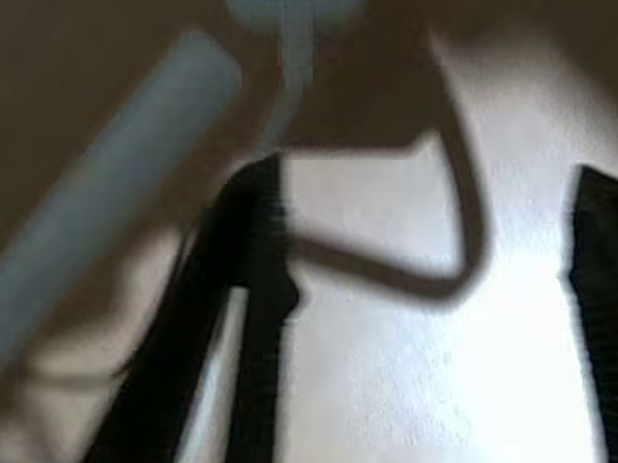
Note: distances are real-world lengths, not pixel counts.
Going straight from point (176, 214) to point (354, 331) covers 58 millimetres.
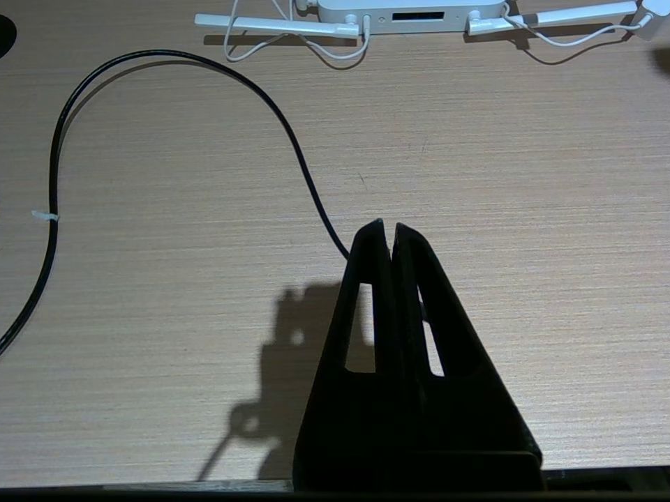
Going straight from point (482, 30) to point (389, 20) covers 95 millimetres.
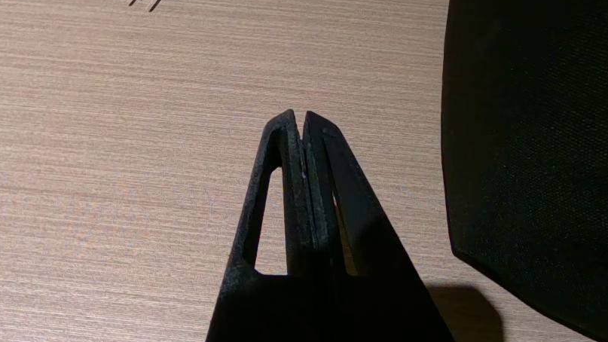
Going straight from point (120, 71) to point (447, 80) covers 166 millimetres.
